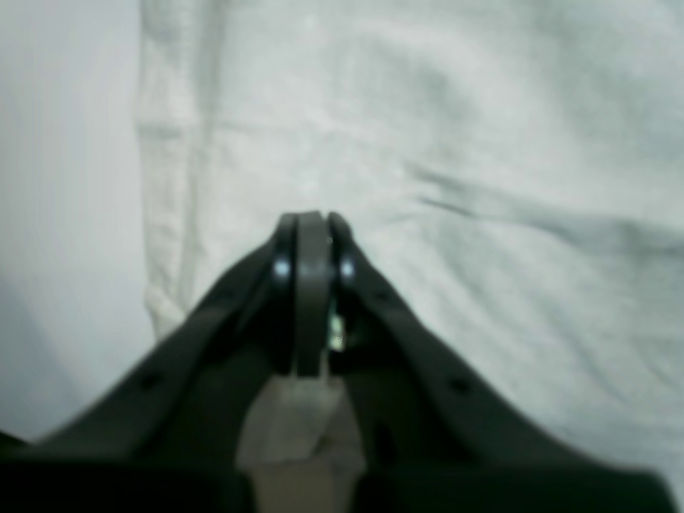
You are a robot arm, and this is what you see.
Depth to point (501, 22), please. Round it.

Somewhere near 0.10 m.

Depth to point (623, 234), please. Round it.

Somewhere near 0.11 m.

Depth to point (158, 236), please. Round it.

Somewhere near 0.13 m.

Depth to point (72, 59), please. Round it.

Somewhere near 0.12 m.

